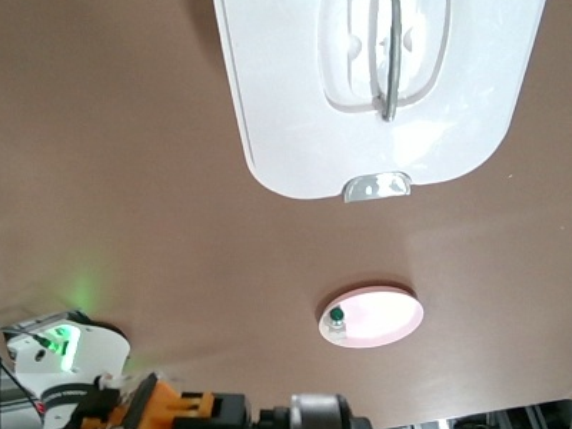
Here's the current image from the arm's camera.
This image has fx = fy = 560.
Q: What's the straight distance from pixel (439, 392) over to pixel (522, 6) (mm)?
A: 1006 millimeters
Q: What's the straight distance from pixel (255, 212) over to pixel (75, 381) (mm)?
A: 410 millimeters
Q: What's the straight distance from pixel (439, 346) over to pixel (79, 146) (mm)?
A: 772 millimeters
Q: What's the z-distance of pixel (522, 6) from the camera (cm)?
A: 41.5 centimeters
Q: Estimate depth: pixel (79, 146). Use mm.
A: 657 millimeters
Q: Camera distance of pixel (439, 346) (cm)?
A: 108.4 centimeters
